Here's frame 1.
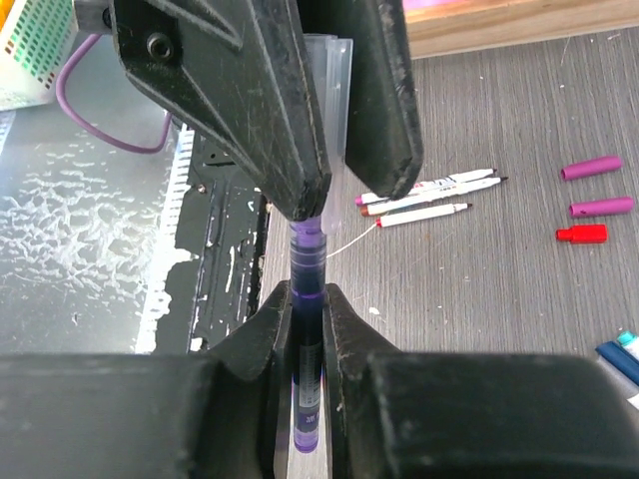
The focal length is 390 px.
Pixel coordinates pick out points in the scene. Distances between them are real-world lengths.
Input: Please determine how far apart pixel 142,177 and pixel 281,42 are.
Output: 47.6 cm or so.
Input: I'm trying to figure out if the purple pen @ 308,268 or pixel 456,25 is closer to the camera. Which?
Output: the purple pen @ 308,268
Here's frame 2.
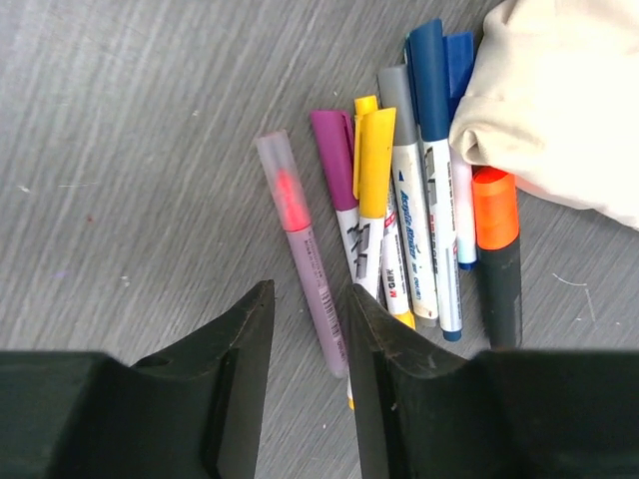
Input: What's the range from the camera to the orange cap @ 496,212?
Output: Somewhere near 17.0 cm.
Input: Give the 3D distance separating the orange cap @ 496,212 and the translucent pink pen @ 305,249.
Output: It comes to 8.5 cm.
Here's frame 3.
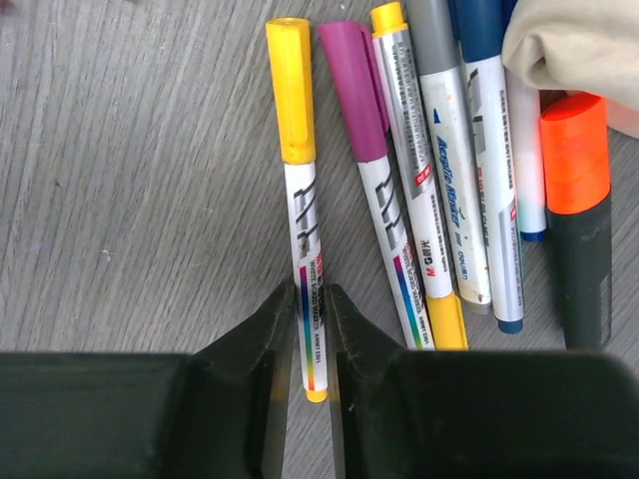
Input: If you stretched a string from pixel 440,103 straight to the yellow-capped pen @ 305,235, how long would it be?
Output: Roughly 6.0 cm in a straight line.
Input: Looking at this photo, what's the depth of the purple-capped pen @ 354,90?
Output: Approximately 11.7 cm.
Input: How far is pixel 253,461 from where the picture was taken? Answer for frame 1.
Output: Roughly 6.1 cm.
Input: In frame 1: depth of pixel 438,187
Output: Its depth is about 36.3 cm.
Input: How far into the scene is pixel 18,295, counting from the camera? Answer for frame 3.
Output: Roughly 14.1 cm.
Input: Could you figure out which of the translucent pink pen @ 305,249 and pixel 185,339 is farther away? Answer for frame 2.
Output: The translucent pink pen @ 305,249 lies farther out.
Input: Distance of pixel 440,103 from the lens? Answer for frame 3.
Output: Looks like 12.1 cm.
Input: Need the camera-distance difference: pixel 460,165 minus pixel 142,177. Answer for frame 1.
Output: I'd say -12.2 cm.
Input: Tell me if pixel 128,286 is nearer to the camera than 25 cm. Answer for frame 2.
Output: yes
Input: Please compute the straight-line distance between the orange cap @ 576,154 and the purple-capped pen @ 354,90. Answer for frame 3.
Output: Roughly 7.2 cm in a straight line.
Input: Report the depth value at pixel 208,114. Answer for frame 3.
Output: I'd estimate 12.4 cm.
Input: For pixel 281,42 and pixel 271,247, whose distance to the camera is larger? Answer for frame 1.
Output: Pixel 271,247 is the farther one.
